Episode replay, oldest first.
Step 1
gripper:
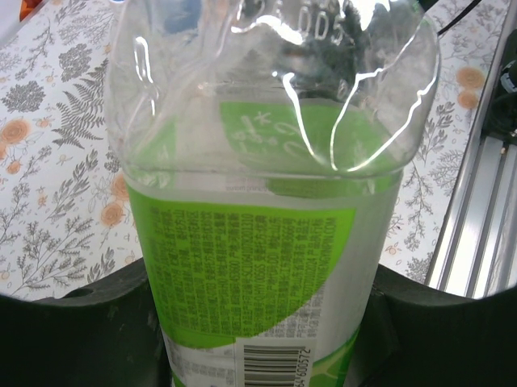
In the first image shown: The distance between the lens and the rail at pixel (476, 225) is 380 millimeters.
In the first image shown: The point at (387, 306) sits 66 millimeters from the camera.
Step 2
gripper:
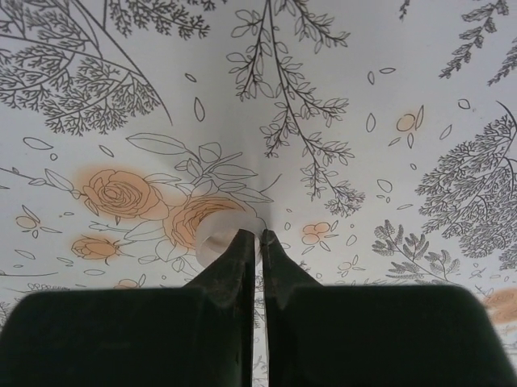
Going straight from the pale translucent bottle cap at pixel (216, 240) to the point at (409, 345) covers 120 millimeters.
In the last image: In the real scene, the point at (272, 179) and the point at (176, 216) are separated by 45 millimeters, point to point.
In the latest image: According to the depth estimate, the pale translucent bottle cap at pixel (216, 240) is 145 millimeters from the camera.
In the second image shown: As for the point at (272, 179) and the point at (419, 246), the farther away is the point at (419, 246).
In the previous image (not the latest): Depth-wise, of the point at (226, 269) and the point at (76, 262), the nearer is the point at (226, 269).
